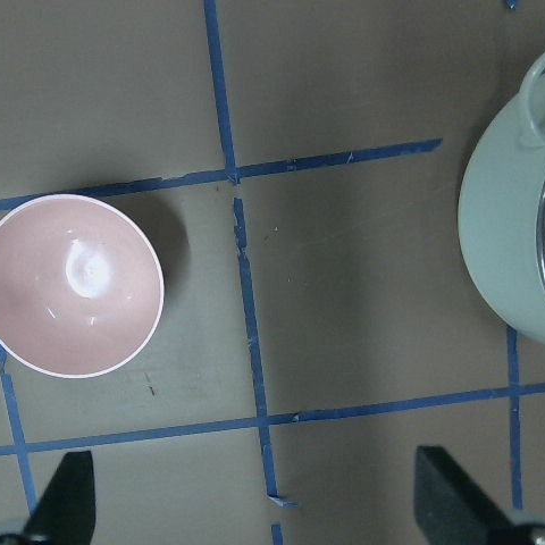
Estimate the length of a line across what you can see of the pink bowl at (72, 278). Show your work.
Real span ≈ 14.8 cm
Edges: (69, 195), (69, 376)
Span in pixels = 376 − 195 = 181 px
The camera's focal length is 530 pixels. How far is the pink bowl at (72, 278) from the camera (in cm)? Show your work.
Distance = focal length × real span / span in pixels = 530 × 14.8 / 181 = 43.3 cm
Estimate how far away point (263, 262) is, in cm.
47.9
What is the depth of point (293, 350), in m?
0.493
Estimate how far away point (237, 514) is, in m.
0.526
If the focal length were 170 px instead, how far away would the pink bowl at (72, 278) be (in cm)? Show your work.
Distance = focal length × real span / span in pixels = 170 × 14.8 / 181 = 13.9 cm
